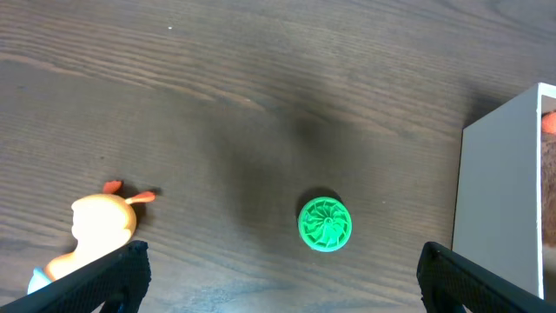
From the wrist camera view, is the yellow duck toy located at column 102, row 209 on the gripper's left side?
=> Yep
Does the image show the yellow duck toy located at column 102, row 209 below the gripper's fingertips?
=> Nope
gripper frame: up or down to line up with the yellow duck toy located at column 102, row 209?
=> Down
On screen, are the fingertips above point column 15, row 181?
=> Nope
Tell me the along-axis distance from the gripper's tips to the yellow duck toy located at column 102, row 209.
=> ~135 millimetres
